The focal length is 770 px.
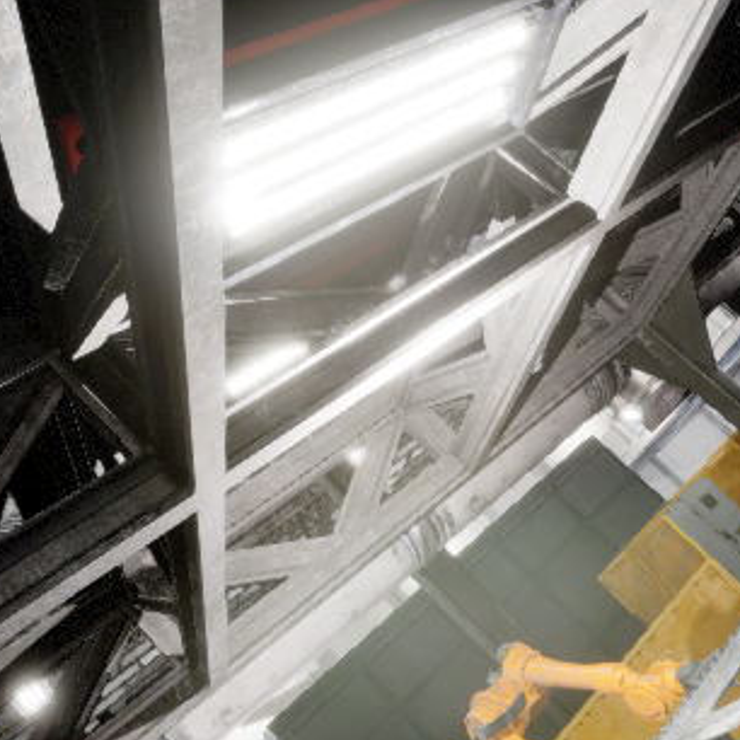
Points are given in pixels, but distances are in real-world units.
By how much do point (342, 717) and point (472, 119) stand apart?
1251 cm

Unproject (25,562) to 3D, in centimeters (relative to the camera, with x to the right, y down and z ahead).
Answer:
(-88, 51, 203)

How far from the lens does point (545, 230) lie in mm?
3194

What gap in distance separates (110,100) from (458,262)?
169 centimetres

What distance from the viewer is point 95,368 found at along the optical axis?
2.44 metres

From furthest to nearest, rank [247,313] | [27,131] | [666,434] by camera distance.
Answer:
[666,434]
[247,313]
[27,131]

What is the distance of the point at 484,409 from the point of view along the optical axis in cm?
443

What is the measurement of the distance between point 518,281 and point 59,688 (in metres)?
2.85

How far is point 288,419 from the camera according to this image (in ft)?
7.87

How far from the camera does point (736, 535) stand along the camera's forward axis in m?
10.6

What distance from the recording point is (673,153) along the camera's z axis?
3687 mm

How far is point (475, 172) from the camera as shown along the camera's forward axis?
3.34 meters

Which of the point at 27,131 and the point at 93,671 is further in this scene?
the point at 93,671

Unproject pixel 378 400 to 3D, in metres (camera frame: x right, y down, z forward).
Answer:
(0.07, 0.22, 5.02)

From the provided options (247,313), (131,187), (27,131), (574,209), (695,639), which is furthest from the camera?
(695,639)

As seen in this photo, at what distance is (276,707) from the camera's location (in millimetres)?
22203

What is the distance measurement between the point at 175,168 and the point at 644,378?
5106 mm

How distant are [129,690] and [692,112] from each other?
21484 mm

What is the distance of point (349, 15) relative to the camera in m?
2.33

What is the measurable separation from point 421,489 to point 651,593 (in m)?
6.69

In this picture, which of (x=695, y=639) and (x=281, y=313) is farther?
(x=695, y=639)

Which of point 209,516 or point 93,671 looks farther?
point 93,671

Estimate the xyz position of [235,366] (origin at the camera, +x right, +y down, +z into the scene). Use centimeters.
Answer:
(-45, 1, 280)
